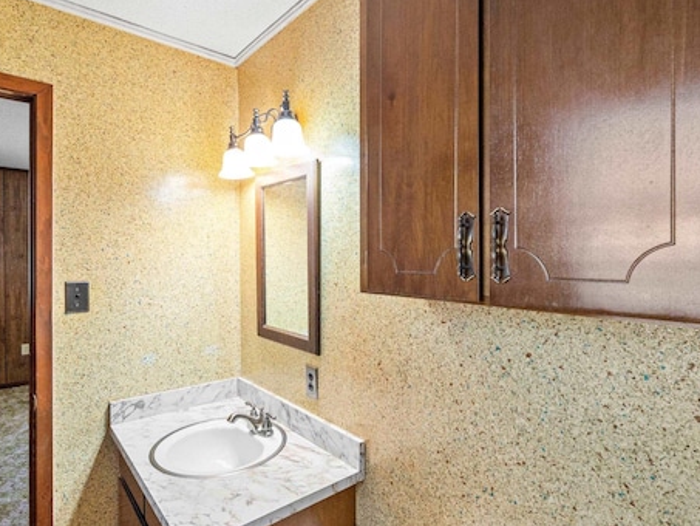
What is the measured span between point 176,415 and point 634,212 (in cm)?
185

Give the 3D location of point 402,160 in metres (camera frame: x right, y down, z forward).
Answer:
(0.11, -0.22, 0.91)

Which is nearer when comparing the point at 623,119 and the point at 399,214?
the point at 623,119

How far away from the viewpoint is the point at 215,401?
6.44 ft

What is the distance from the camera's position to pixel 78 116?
5.48 ft

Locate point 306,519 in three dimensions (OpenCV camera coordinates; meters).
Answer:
(-0.13, 0.76, 1.20)

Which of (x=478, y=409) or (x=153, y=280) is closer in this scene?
(x=478, y=409)

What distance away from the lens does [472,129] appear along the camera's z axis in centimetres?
78

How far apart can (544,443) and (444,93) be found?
765 millimetres

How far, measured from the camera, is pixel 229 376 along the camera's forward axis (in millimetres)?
2032

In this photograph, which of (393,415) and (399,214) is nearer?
(399,214)

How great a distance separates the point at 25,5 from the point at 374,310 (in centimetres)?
168

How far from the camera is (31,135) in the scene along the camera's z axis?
164 cm

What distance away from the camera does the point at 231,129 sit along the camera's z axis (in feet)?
6.22

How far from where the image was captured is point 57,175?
162 centimetres

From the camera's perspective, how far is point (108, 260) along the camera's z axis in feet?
5.65

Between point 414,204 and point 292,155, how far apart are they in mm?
809

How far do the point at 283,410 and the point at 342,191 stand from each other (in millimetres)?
919

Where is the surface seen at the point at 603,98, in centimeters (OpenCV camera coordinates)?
(36, -23, 62)

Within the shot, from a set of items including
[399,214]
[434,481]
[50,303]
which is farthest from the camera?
[50,303]

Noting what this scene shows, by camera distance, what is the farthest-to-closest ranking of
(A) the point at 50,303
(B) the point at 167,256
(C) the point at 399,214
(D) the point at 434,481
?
(B) the point at 167,256
(A) the point at 50,303
(D) the point at 434,481
(C) the point at 399,214

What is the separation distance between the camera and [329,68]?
1517 mm

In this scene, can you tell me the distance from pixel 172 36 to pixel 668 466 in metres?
2.20
